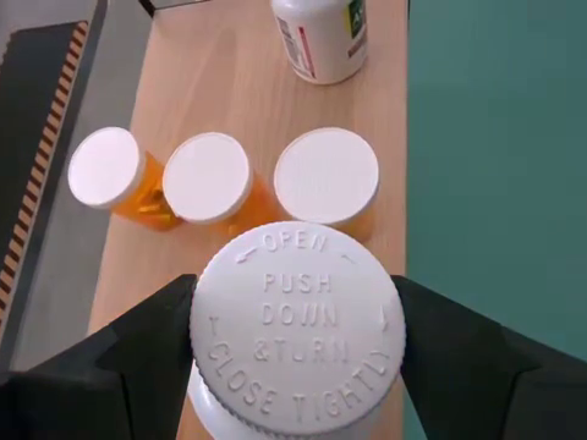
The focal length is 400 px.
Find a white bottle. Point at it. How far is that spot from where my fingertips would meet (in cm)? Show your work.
Where the fingertips would meet: at (293, 292), depth ≈ 11.0 cm
White bottle: at (321, 36), depth ≈ 21.6 cm
Forward = object depth − fingertip depth = 21.6 − 11.0 = 10.6 cm
Right of the fingertips ≈ 2.5 cm
Down from the fingertips ≈ -12.2 cm
Straight-line distance = √(forward² + right² + down²) = √(10.6² + 2.5² + (-12.2)²) = 16.4 cm
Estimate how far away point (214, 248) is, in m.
0.249
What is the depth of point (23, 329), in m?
1.514
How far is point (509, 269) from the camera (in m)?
0.325
